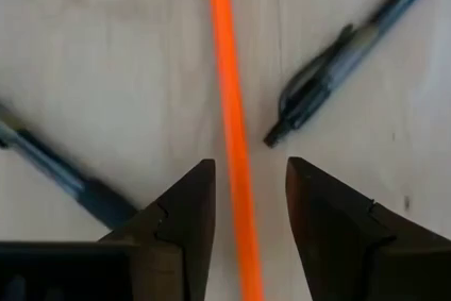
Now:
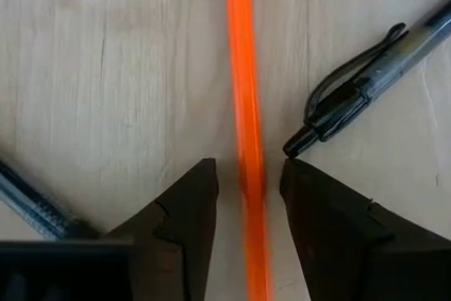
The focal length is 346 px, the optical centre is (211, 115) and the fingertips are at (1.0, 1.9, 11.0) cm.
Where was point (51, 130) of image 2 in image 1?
[69, 109]
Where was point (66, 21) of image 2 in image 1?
[77, 17]
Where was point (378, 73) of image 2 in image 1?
[334, 69]
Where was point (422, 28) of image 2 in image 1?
[368, 25]
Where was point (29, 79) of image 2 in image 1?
[50, 67]
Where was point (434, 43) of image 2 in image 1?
[378, 38]
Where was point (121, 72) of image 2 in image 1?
[126, 61]
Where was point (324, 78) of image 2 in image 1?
[293, 74]
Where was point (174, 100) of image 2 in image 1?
[171, 86]
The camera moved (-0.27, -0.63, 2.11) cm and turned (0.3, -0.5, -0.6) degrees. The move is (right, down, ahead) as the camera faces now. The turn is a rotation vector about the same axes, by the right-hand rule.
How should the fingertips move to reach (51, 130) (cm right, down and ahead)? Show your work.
Match in image 1: (69, 109)
Lens distortion: small
Without the rotation = (69, 109) rotated by (-0.3, 0.5, 0.6) degrees = (73, 109)
Disparity in x = 73 − 51 = 22 px
Pixels from centre = 73 − 211 = -138 px
Depth = (focal length × move right − pixels from centre × move ahead) / disparity = (346 × (-0.27) − (-138) × 2.11) / 22 = (-93.42 − (-291.18)) / 22 = 197.76 / 22 = 9.0 cm
Right of the camera = (x − centre x) × depth / focal length = (51 − 211) × 9.0 / 346 = -4.2 cm
Down from the camera = (y − centre y) × depth / focal length = (130 − 115) × 9.0 / 346 = 0.4 cm
Offset = (right, down, depth) − fingertips = (-4.2, 0.4, 9.0) − (1.0, 1.9, 11.0) = (-5.2, -1.5, -2.0) cm
If I closed now, would that point be between the fingertips? no
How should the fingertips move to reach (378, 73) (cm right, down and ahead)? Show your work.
Match in image 1: (334, 69)
Lens distortion: small
Without the rotation = (334, 69) rotated by (-0.3, 0.5, 0.6) degrees = (338, 72)
Disparity in x = 338 − 378 = -40 px
Pixels from centre = 338 − 211 = 127 px
Depth = (focal length × move right − pixels from centre × move ahead) / disparity = (346 × (-0.27) − 127 × 2.11) / (-40) = (-93.42 − 267.97) / (-40) = -361.39 / (-40) = 9.0 cm
Right of the camera = (x − centre x) × depth / focal length = (378 − 211) × 9.0 / 346 = 4.3 cm
Down from the camera = (y − centre y) × depth / focal length = (73 − 115) × 9.0 / 346 = -1.1 cm
Offset = (right, down, depth) − fingertips = (4.3, -1.1, 9.0) − (1.0, 1.9, 11.0) = (3.3, -3.0, -2.0) cm
If I closed now, would that point be between the fingertips? no
